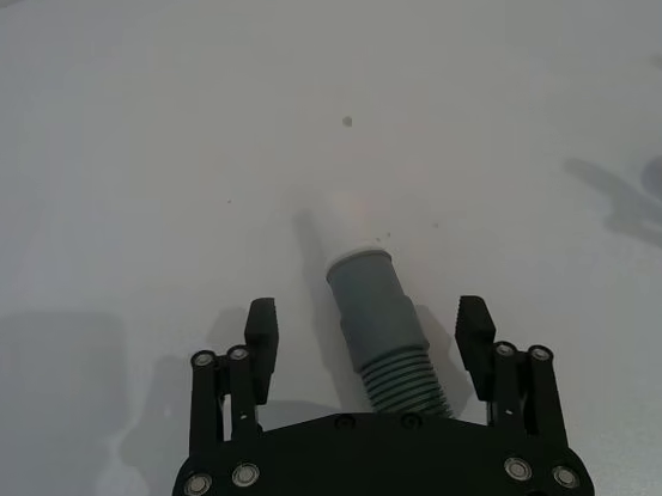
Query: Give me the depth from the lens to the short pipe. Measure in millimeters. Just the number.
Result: 156
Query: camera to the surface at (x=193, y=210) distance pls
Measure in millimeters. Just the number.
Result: 190
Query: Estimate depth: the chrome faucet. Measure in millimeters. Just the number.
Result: not in frame
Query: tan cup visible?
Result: no
